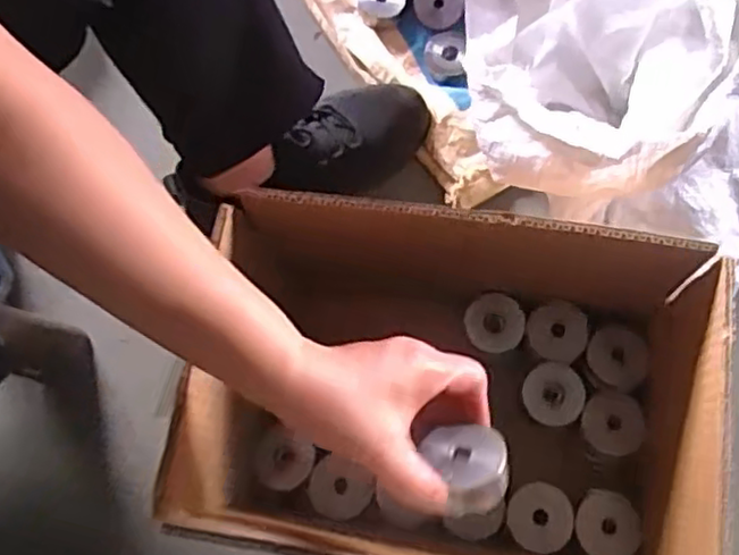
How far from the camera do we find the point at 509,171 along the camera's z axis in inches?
22.11

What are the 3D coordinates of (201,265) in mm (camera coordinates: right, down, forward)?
(-83, -7, 375)

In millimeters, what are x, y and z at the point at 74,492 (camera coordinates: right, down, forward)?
(-256, 185, 684)

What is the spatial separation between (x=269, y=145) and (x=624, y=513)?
0.386m

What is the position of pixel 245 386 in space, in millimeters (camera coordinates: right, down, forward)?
(-62, 54, 387)

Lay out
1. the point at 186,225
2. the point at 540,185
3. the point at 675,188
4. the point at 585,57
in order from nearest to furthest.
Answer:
the point at 186,225, the point at 540,185, the point at 675,188, the point at 585,57

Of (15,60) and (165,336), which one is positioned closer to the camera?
(15,60)

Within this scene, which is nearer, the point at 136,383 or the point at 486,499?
the point at 486,499

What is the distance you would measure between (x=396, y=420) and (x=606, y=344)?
0.261 m

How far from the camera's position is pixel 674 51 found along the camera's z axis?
49.4 centimetres

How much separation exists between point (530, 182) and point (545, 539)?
0.260 metres

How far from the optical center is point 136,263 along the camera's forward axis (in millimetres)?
367

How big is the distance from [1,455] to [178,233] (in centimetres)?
43.9

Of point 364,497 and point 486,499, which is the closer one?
point 486,499

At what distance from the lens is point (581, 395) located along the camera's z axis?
58.5 cm

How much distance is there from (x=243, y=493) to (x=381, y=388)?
0.245 meters

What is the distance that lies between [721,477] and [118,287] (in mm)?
328

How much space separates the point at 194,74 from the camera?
1.696 ft

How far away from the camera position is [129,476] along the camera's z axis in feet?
2.218

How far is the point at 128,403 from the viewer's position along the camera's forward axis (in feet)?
2.250

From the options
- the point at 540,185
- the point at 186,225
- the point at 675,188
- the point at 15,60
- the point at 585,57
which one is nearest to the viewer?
the point at 15,60

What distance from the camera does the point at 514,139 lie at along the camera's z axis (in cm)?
52.9

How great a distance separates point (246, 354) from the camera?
37.8cm
